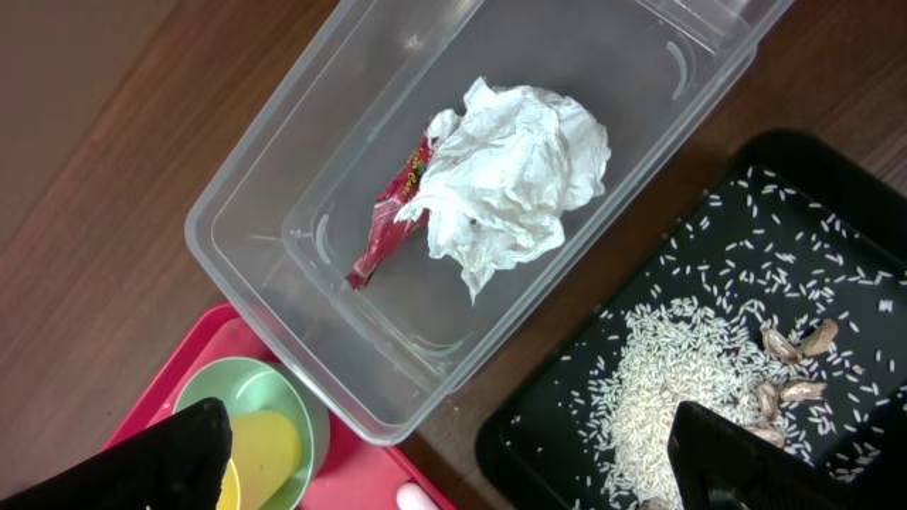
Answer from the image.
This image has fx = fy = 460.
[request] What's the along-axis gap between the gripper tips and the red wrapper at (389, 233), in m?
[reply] 0.233 m forward.
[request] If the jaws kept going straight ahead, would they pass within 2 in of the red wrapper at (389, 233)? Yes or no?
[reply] No
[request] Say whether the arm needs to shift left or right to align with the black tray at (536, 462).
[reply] Right for the black tray at (536, 462).
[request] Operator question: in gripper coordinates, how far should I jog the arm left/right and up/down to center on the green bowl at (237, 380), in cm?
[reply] The alignment correction needed for the green bowl at (237, 380) in the end effector's frame is 15.9 cm left and 15.6 cm down.
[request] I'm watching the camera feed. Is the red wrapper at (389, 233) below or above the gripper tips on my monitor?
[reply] The red wrapper at (389, 233) appears above the gripper tips in the photo.
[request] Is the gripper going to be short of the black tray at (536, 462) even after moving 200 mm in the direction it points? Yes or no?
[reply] No
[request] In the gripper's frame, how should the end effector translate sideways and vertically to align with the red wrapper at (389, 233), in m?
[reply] The gripper should go 0.044 m left and 0.052 m down.
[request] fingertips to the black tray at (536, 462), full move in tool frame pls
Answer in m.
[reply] The hand-frame displacement from the fingertips to the black tray at (536, 462) is 0.059 m right, 0.188 m down and 0.154 m forward.
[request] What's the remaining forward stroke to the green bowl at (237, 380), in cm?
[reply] Around 19.8 cm to go.
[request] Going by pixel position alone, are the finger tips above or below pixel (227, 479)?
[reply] The finger tips appear above pixel (227, 479) in the image.
